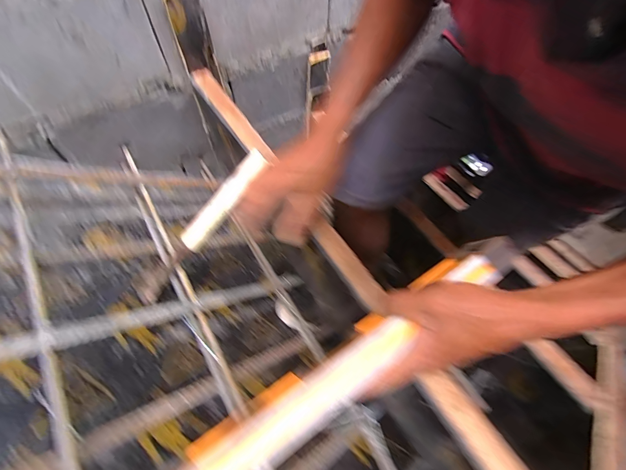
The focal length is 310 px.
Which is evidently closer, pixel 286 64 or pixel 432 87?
pixel 432 87

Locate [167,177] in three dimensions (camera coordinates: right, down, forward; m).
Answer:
(-0.342, -0.135, 0.720)

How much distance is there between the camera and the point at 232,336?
648mm

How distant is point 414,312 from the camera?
0.26 metres

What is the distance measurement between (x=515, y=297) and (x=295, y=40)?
76.3 cm

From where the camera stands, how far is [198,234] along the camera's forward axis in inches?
21.31

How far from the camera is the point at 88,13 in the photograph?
519 millimetres

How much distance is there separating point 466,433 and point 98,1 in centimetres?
82.7

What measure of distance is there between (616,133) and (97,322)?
59.9cm

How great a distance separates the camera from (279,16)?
699mm

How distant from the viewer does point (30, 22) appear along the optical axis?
0.49 meters

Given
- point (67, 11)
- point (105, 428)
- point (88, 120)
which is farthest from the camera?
point (88, 120)

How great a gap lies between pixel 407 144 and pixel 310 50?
0.52 meters

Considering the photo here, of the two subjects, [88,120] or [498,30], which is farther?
[88,120]

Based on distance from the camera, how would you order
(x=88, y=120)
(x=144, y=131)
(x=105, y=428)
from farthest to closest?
(x=144, y=131), (x=88, y=120), (x=105, y=428)

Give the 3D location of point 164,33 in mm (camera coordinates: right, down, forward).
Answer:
(-293, -398, 608)

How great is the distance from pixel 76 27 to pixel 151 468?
0.71 m

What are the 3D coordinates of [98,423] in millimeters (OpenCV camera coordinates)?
(-315, 277, 452)

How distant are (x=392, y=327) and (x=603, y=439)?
47.2 cm

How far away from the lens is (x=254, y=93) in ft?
2.61

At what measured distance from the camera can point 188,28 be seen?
60.4cm

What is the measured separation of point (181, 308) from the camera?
1.694 ft
